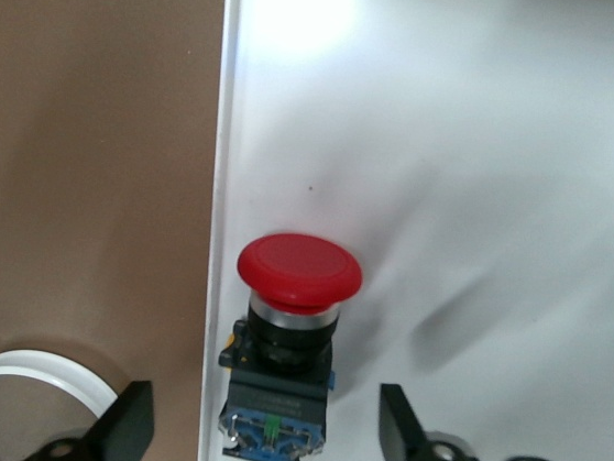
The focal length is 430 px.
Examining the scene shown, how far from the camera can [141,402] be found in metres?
0.139

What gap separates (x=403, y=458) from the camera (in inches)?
4.56

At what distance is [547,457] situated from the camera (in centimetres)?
27.4

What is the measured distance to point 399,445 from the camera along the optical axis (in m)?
0.118

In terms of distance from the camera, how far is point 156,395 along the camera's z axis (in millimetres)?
324

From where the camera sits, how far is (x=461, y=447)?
0.304 metres

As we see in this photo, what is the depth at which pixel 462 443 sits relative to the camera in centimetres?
30.2
